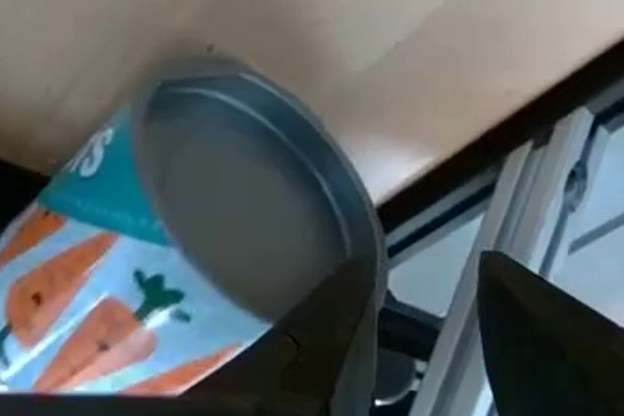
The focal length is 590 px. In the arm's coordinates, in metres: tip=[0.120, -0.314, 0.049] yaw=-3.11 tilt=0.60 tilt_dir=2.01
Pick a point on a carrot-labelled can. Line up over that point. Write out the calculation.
Carrot-labelled can: at (164, 266)
Spot straight below the gripper: (341, 47)
Offset right in the image ≈ -0.046 m
Offset up in the image ≈ 0.002 m
Image right, in the arm's axes = (cos(yaw), sin(yaw)) = (cos(-3.11), sin(-3.11)) = (-1.000, -0.032)
Image up, in the arm's axes = (-sin(yaw), cos(yaw)) = (0.032, -1.000)
Move = offset right · image right + offset up · image up = -0.046 · (-1.000, -0.032) + 0.002 · (0.032, -1.000) = (0.046, -0.001) m
New position = tip + move = (0.120, -0.314) + (0.046, -0.001) = (0.166, -0.315) m
Length of the move = √(0.046² + (-0.001)²) = 0.046 m
Lined up already (within 0.02 m)? 0.046 ≥ 0.02, so no
